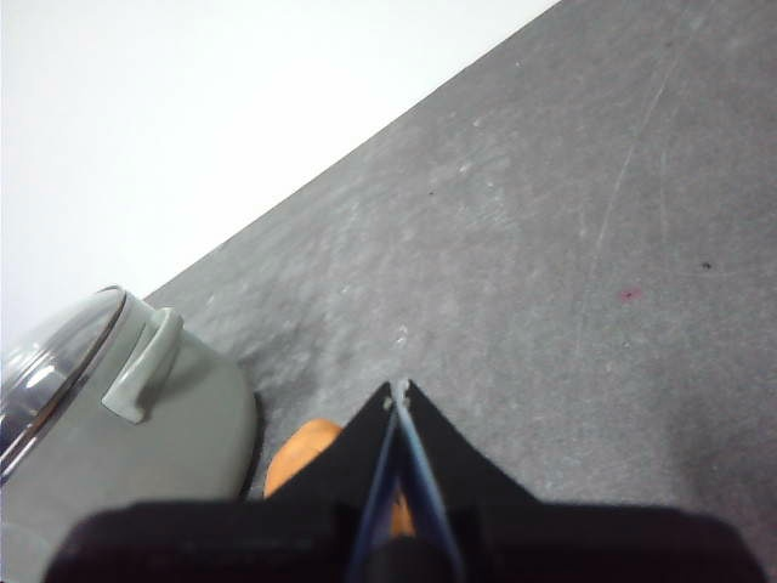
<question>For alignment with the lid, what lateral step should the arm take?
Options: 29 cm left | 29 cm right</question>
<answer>29 cm left</answer>
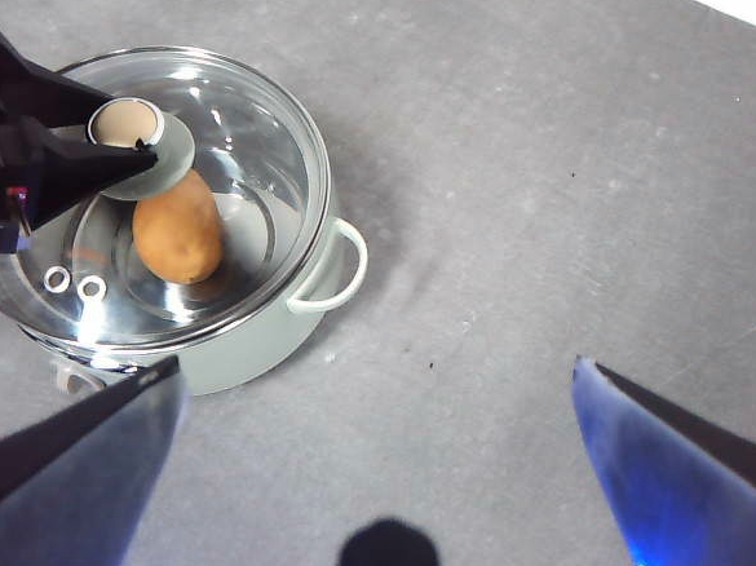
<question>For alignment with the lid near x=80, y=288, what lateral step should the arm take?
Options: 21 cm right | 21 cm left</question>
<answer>21 cm left</answer>
